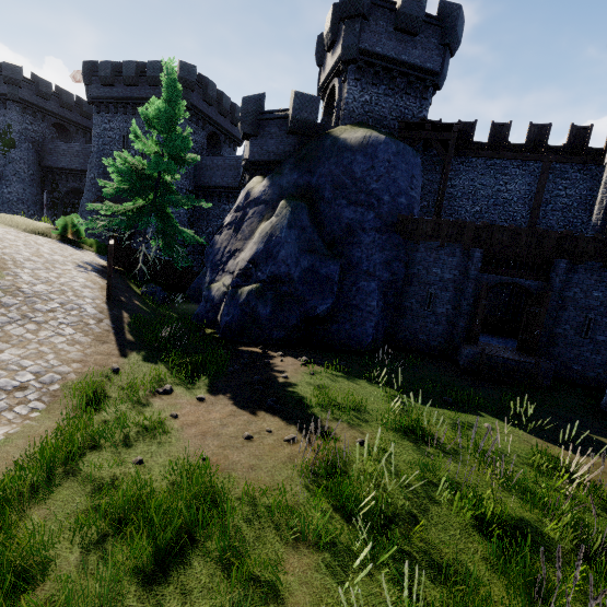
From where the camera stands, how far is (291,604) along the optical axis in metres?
3.77

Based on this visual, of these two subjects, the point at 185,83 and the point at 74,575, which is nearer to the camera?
the point at 74,575

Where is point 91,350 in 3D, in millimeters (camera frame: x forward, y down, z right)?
(9300, 1249, -5612)

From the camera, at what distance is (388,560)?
4.20m

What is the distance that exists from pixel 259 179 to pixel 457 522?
55.4 feet

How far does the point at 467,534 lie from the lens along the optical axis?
16.7 feet

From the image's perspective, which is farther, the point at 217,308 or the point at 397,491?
the point at 217,308

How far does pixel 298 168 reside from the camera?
17.2 meters

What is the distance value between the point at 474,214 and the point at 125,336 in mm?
19608

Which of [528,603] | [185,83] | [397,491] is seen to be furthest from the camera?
[185,83]

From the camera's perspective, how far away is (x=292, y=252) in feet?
46.9

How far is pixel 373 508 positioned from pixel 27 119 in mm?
49088

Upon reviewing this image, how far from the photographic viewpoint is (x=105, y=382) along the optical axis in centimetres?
818

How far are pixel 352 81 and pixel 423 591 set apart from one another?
21.1 meters

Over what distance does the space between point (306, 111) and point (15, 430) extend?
57.0 ft

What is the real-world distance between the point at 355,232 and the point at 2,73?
4125cm

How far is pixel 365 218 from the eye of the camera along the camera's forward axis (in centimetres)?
1538

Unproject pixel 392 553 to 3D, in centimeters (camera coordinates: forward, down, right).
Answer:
(446, 324, 115)

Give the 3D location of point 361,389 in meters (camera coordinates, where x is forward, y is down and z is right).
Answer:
(9.87, 2.45, 1.65)

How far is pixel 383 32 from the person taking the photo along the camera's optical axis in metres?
18.2

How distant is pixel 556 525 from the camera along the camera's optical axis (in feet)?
17.6

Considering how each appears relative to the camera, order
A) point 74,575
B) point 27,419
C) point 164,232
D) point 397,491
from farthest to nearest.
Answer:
point 164,232, point 27,419, point 397,491, point 74,575
